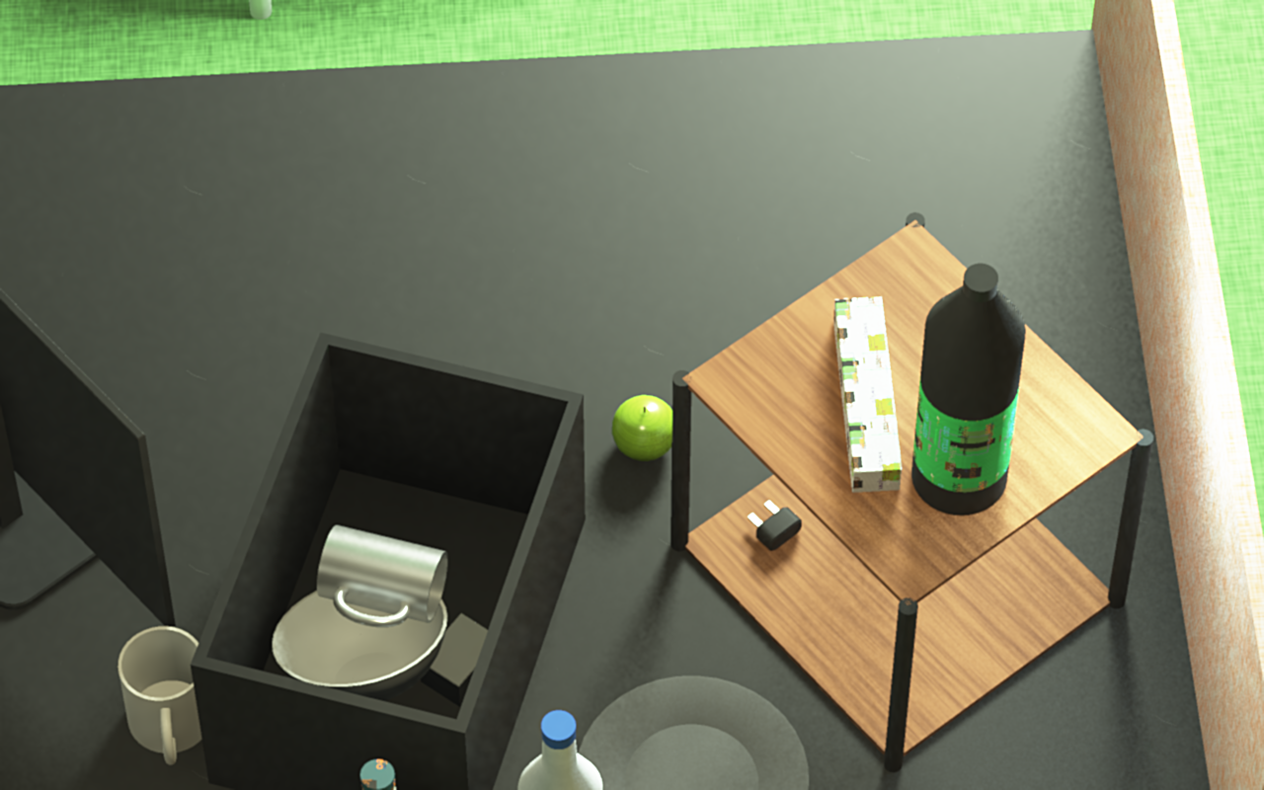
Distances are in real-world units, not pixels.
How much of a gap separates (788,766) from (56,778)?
0.69 metres

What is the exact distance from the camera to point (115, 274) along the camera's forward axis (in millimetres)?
4661

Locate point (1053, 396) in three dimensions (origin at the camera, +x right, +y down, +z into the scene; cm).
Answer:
(38.8, 0.1, 423.0)

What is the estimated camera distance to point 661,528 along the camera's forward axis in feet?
14.73

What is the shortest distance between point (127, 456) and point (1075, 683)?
0.95 meters

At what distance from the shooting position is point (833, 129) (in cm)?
476.4

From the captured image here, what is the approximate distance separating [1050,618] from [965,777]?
7.59 inches

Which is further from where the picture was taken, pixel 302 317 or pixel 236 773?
pixel 302 317

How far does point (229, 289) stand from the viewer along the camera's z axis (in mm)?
4650

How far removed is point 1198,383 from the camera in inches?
168.12

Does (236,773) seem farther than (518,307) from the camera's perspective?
No

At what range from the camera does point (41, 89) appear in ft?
15.72

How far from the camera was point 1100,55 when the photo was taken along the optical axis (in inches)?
188.71

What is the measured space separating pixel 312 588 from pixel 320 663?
10.5cm

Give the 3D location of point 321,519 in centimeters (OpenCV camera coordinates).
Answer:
(-30.4, 12.2, 449.2)

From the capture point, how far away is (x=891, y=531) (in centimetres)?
414.8

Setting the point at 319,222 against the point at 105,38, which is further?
the point at 105,38

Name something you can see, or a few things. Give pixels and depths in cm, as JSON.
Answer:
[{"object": "bowl", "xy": [355, 649], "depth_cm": 438.8}, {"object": "charger", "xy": [776, 526], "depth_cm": 445.6}]
